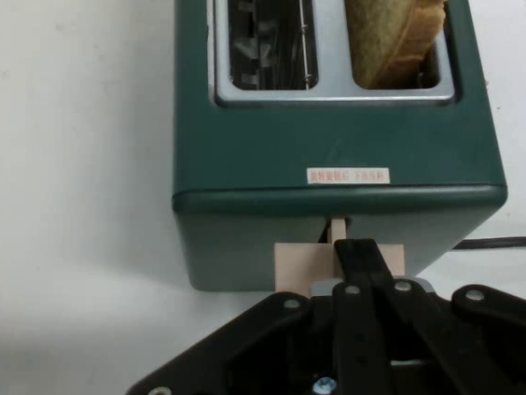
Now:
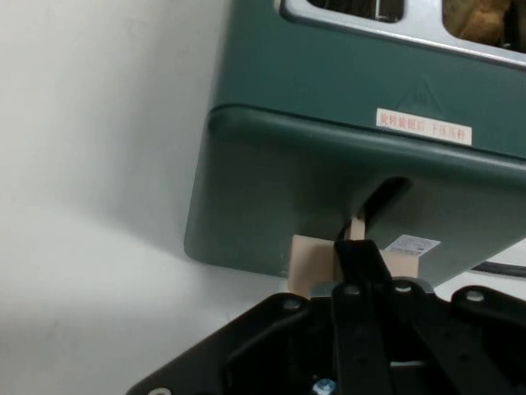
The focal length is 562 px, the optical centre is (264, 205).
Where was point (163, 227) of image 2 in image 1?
[169, 265]
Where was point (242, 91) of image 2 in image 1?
[194, 178]
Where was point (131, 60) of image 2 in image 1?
[114, 119]
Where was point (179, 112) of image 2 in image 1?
[164, 158]
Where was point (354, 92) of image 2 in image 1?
[286, 158]
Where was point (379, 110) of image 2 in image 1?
[308, 170]
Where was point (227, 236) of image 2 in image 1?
[220, 272]
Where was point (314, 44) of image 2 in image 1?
[247, 123]
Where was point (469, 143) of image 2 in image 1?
[388, 181]
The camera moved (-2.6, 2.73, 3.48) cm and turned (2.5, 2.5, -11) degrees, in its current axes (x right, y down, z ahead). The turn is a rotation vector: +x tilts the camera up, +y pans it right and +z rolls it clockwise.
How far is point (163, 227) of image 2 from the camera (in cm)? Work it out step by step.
Same point in image 1: (169, 265)
Lens distortion: small
Without the rotation = (169, 265) rotated by (-2.5, -2.5, 11) degrees = (131, 269)
Shift in y = 269 - 227 = 42 px
Pixels from centre = 269 - 205 = 64 px
Depth = (focal length * move down - pixels from centre * move ahead) / shift = (562 * 2.73 - 64 * 3.48) / 42 = (1534.26 - 222.72) / 42 = 1311.54 / 42 = 31.2 cm
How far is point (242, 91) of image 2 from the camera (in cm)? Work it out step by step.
Same point in image 1: (194, 178)
Lens distortion: small
Without the rotation = (194, 178) rotated by (-2.5, -2.5, 11) degrees = (173, 187)
Shift in y = 187 - 91 = 96 px
Pixels from centre = 187 - 205 = -18 px
Depth = (focal length * move down - pixels from centre * move ahead) / shift = (562 * 2.73 - (-18) * 3.48) / 96 = (1534.26 - (-62.64)) / 96 = 1596.9 / 96 = 16.6 cm
